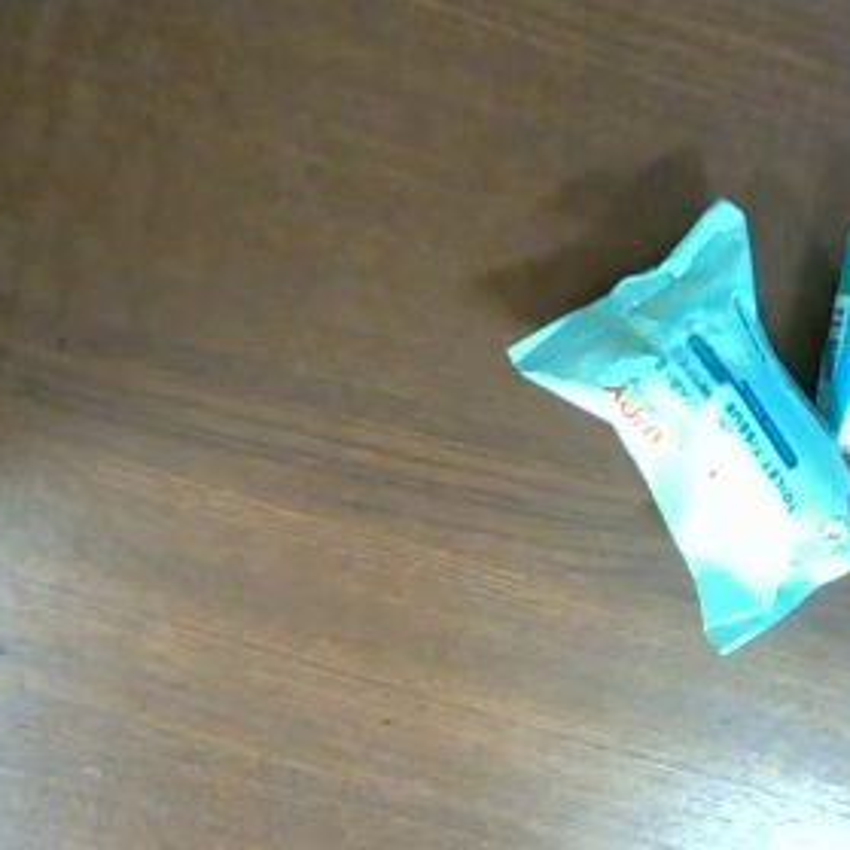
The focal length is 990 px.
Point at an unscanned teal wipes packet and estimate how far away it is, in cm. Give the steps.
Position in the image: (659, 357)
Edge pixels: (622, 281), (832, 577)
Span in the image = √((832 - 622)² + (577 - 281)²) = 363 px
Real span ≈ 11.5 cm
Distance from the camera = focal length · real span / span in the image = 990 · 11.5 / 363 = 31.4 cm
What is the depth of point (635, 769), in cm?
35.9
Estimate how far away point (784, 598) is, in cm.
31.5
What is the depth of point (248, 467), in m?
0.353
